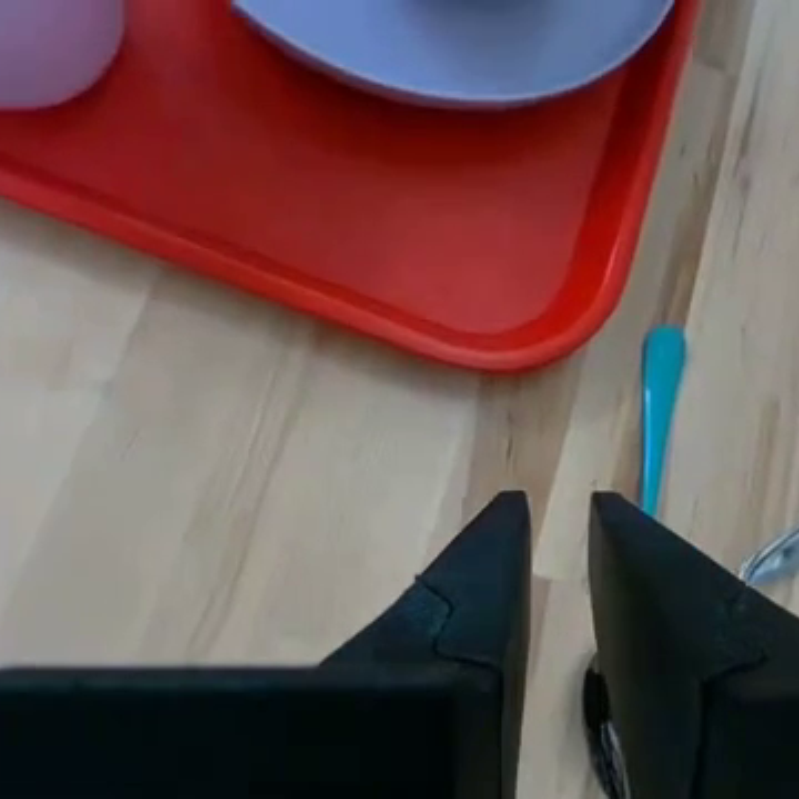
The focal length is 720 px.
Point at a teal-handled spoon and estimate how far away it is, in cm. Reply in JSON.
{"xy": [662, 367], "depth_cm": 33.1}
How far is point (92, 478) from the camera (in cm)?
25.9
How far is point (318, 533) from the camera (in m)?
0.277
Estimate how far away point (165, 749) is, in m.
0.035
